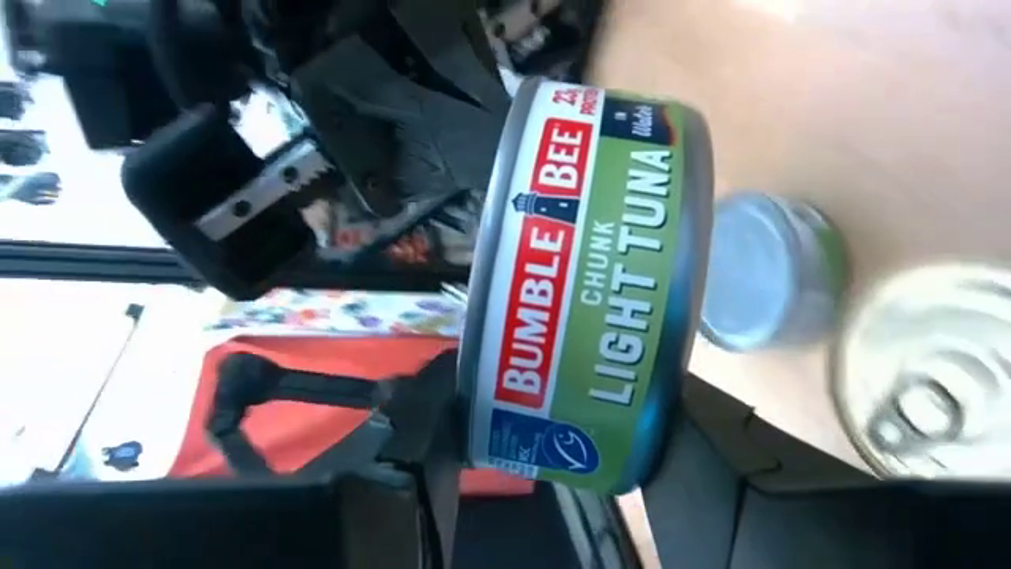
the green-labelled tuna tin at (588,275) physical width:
3.4cm
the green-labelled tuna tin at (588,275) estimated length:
6.7cm
